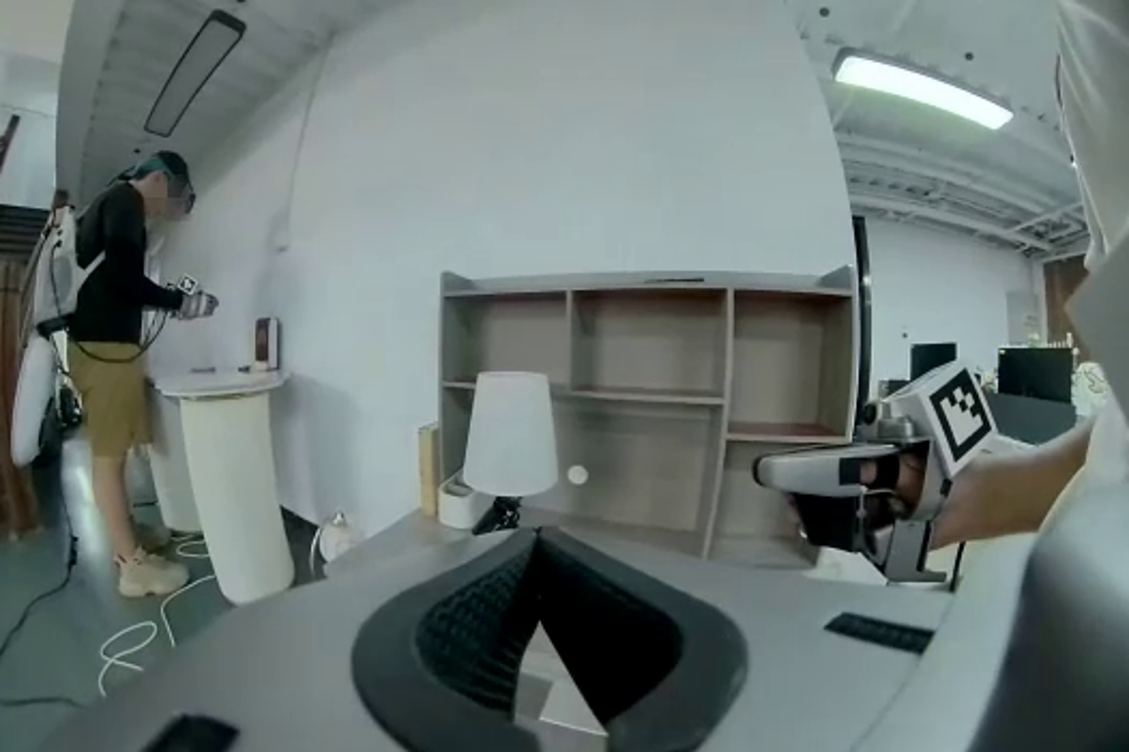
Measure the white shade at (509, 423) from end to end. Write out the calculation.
True size ≈ 18.8 cm
Edge pixels: (509, 372), (509, 497)
Size in pixels = 497 − 372 = 125 px
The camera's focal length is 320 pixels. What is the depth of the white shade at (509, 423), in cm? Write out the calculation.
Distance = focal length × true size / size in pixels = 320 × 18.8 / 125 = 48.1 cm
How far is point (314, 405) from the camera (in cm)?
115.4
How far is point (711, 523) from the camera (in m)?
0.578
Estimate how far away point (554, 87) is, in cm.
77.0
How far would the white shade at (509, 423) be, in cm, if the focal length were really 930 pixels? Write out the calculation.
Distance = focal length × true size / size in pixels = 930 × 18.8 / 125 = 139.9 cm
